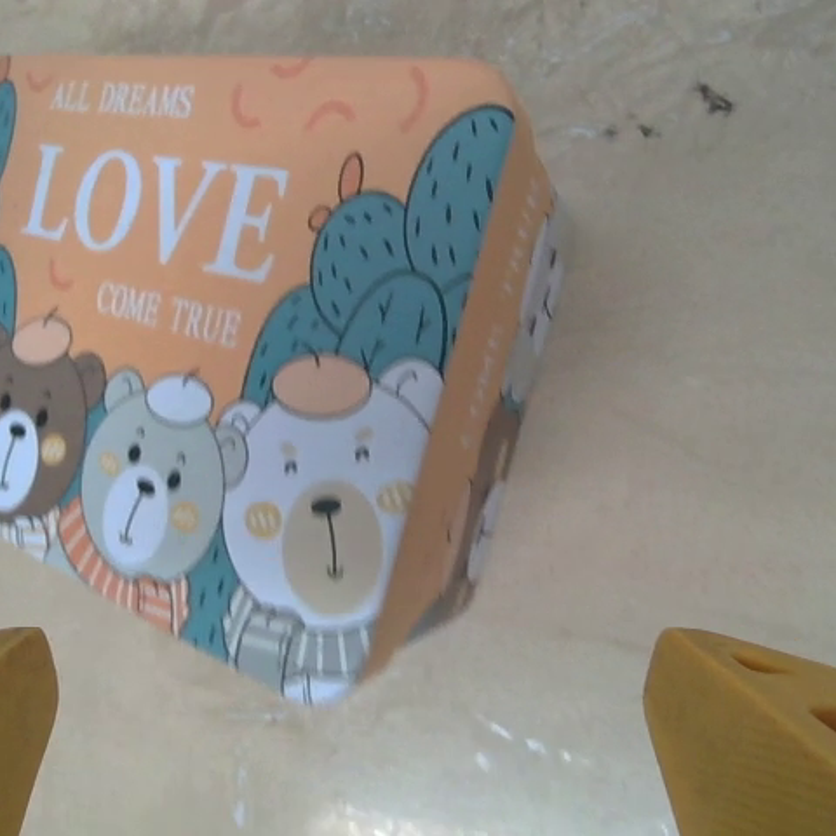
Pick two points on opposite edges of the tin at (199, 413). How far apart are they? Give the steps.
Actual span ~ 12.7 cm
Endpoints: (143, 616), (299, 58)
Span in the image = sqrt((299 - 143)**2 + (616 - 58)**2) = 579 px
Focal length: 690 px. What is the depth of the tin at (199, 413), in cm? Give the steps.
Distance = focal length * actual span / span in the image = 690 * 12.7 / 579 = 15.1 cm
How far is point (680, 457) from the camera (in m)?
0.171
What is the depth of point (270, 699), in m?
0.222
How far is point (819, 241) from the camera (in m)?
0.160
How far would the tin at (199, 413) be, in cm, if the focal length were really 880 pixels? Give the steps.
Distance = focal length * actual span / span in the image = 880 * 12.7 / 579 = 19.3 cm
